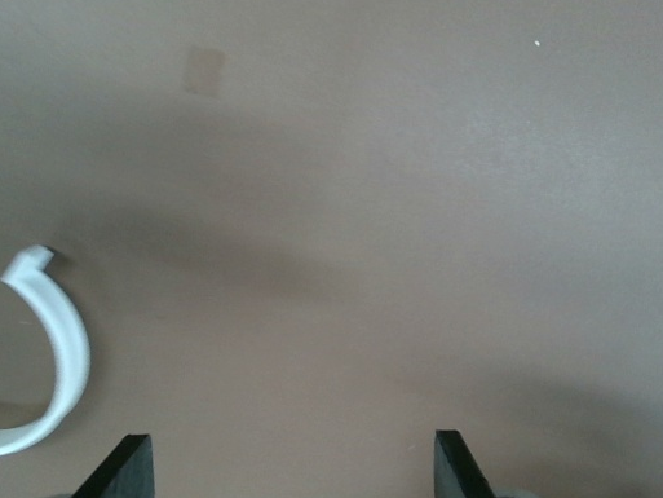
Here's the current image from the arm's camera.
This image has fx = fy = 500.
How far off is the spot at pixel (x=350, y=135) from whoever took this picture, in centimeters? I'd say 33.7 centimeters.
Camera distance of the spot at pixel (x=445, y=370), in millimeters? 379 millimeters, roughly.
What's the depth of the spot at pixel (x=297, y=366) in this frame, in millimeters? Its depth is about 377 millimeters.
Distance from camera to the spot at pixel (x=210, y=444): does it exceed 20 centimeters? Yes
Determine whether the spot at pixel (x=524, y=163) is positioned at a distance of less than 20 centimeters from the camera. No
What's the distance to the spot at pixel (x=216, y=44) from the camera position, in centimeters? Depth: 32.2 centimeters.
